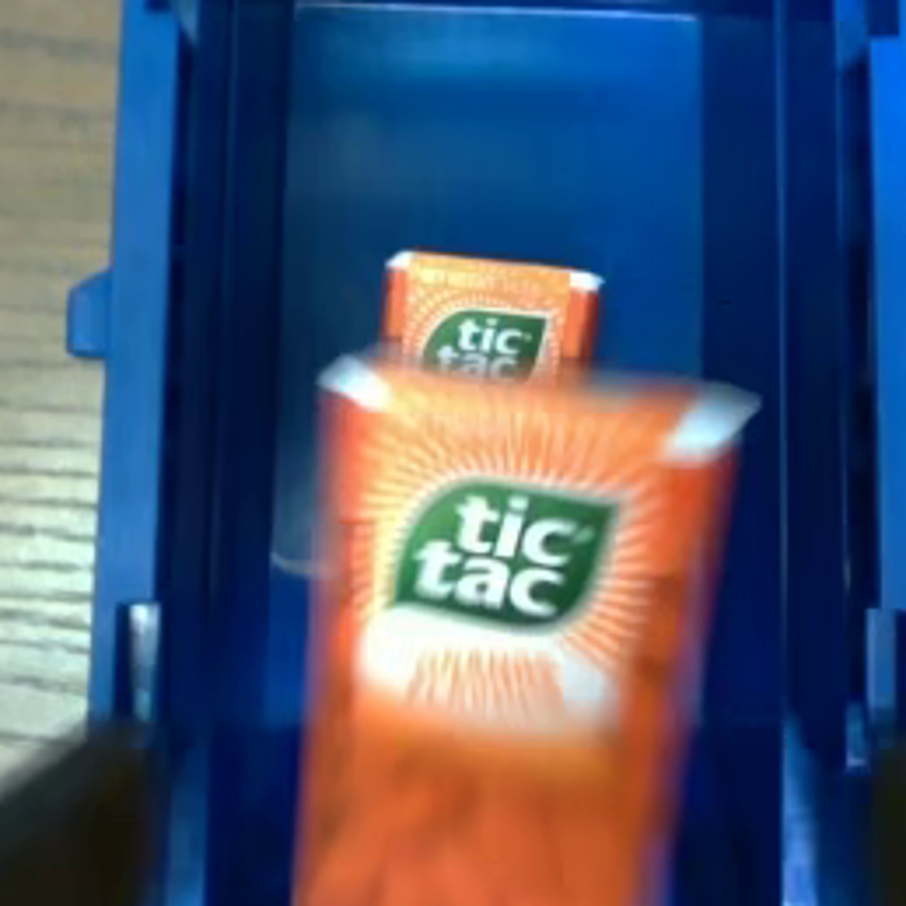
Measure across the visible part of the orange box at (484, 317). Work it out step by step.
Real size ≈ 3.5 cm
Edge pixels: (384, 307), (593, 329)
Size in the image = √((593 − 384)² + (329 − 307)²) = 210 px
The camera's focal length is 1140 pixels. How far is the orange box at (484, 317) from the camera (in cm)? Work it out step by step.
Depth = focal length × real size / size in the image = 1140 × 3.5 / 210 = 19.0 cm
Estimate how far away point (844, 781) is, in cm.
14.6
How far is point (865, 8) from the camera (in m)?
0.146
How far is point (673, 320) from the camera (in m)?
0.216
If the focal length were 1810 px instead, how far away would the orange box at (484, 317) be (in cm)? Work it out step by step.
Depth = focal length × real size / size in the image = 1810 × 3.5 / 210 = 30.2 cm
